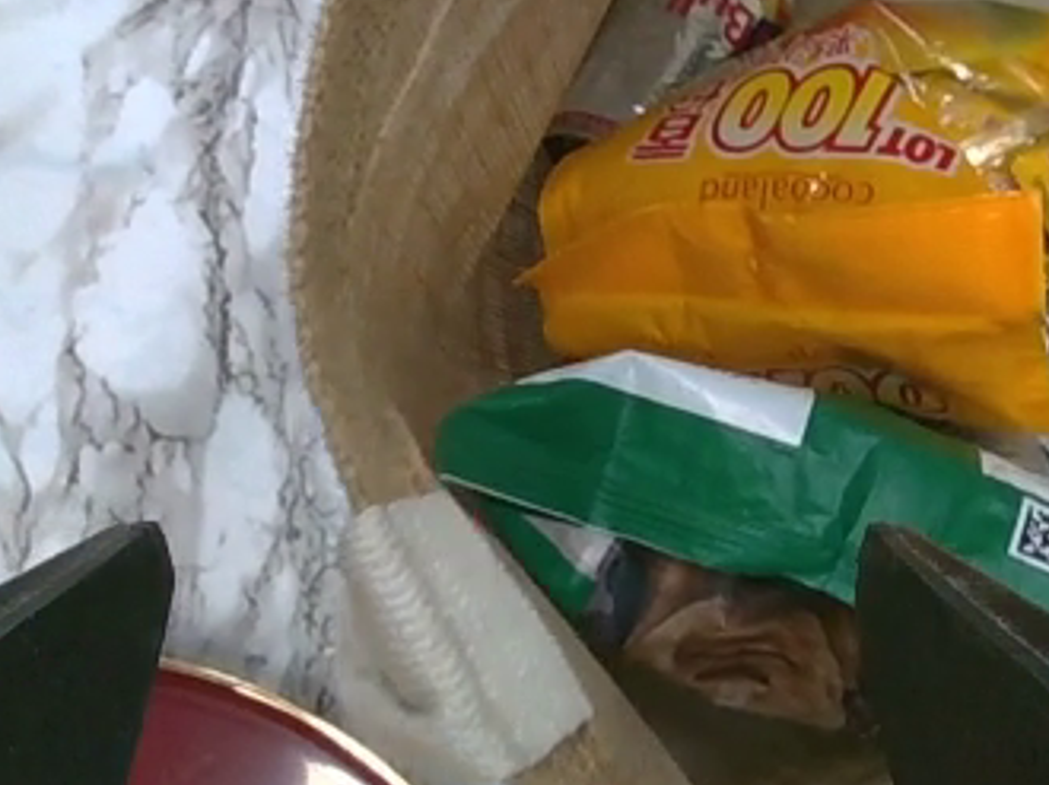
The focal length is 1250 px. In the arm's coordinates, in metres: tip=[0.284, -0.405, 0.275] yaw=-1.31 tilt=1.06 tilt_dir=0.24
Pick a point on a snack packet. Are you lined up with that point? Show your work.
Snack packet: at (920, 198)
Going straight down, the gripper lands at: (505, 562)
Error right in the image: about 0.090 m
Error up in the image: about 0.084 m
Image right, in the arm's axes = (cos(yaw), sin(yaw)) = (cos(-1.31), sin(-1.31)) = (0.258, -0.966)
Image up, in the arm's axes = (-sin(yaw), cos(yaw)) = (0.966, 0.258)
Move = error right * image right + error up * image up = 0.090 * (0.258, -0.966) + 0.084 * (0.966, 0.258) = (0.104, -0.065) m
Target = tip + move = (0.284, -0.405) + (0.104, -0.065) = (0.388, -0.470) m
Distance to move = sqrt(0.104^2 + (-0.065)^2) = 0.123 m
Lined up (within 0.02 m)? 0.123 >= 0.02, so no
